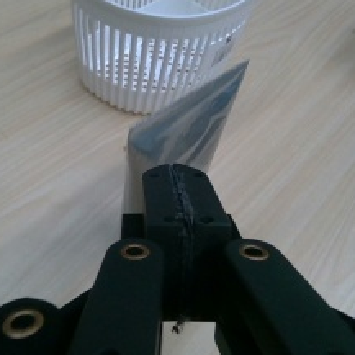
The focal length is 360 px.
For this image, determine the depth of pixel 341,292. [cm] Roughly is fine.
26 centimetres

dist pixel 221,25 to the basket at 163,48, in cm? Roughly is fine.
4 centimetres

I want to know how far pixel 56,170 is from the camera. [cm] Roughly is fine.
26 centimetres

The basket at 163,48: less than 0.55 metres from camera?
Yes

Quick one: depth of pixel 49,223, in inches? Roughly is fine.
9 inches

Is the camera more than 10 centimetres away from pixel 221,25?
Yes

